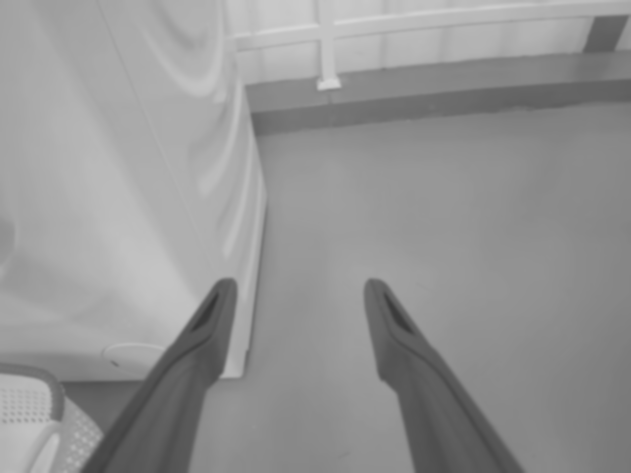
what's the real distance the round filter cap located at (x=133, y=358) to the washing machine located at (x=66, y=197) ~25.0 cm
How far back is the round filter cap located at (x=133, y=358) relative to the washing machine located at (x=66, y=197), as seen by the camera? ~16.9 cm
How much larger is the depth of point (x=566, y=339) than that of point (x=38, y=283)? ~17.3 cm
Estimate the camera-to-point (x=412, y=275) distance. ~54.1 cm
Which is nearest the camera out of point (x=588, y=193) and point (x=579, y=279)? point (x=579, y=279)
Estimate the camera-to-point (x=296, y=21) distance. ~85.8 cm
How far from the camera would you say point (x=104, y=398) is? ~42.1 cm
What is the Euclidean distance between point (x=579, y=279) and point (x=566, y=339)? ~11.7 cm
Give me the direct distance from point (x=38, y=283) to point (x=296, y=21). ~88.6 cm
